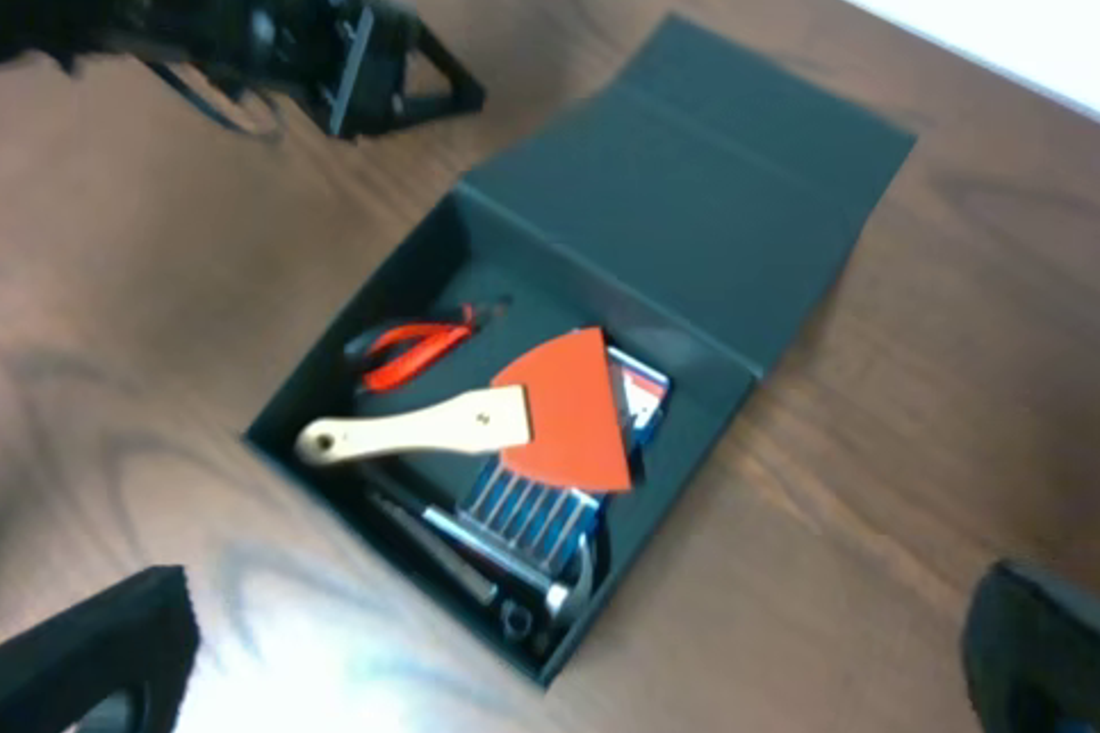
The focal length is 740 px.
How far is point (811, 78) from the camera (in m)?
0.519
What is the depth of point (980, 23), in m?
0.497
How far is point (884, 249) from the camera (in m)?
0.472
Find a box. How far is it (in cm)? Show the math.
Location: (659, 226)
Endpoints: (436, 207), (732, 415)
Size in pixels = sqrt((732 - 436)^2 + (415 - 207)^2) = 362 px
Real size: about 20.6 cm
Depth = focal length * real size / size in pixels = 740 * 20.6 / 362 = 42.1 cm
